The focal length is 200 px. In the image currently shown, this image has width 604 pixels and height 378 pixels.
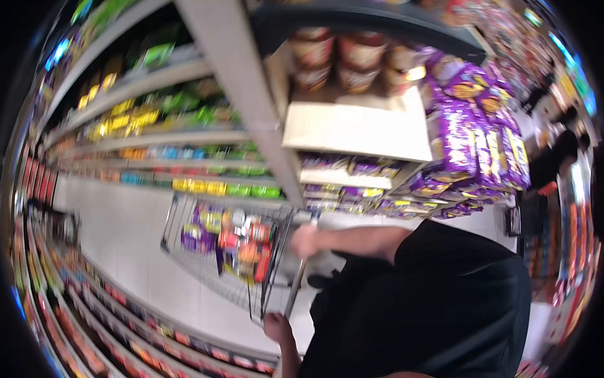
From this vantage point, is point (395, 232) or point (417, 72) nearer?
point (395, 232)

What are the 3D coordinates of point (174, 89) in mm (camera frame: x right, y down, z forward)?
(-346, -271, 408)

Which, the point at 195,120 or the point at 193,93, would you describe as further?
the point at 195,120

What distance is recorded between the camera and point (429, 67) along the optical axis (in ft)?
1.43

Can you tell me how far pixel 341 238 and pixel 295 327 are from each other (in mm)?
667

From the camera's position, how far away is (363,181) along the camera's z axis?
839mm

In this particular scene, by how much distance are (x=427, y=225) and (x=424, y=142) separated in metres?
0.32

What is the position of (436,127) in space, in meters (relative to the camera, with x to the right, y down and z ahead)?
(0.401, -0.186, 0.477)

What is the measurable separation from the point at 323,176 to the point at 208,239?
71.8 cm

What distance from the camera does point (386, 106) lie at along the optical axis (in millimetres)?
563

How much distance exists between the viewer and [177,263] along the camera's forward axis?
86.0 centimetres

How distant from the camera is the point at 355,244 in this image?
1.629ft

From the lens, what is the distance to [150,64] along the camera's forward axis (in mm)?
314

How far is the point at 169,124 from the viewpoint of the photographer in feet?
1.96

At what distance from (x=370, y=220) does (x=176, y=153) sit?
1436 mm

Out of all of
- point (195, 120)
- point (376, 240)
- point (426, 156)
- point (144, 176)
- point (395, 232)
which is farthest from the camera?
point (144, 176)

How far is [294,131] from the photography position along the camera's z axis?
1.805 feet

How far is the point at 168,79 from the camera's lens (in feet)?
1.20

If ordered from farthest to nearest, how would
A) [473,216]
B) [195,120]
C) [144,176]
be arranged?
[144,176]
[473,216]
[195,120]

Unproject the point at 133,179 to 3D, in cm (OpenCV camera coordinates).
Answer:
(-158.2, -9.7, 136.5)

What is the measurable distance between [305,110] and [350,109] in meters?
0.14

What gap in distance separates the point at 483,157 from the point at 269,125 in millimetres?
625

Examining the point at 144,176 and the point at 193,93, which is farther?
the point at 144,176
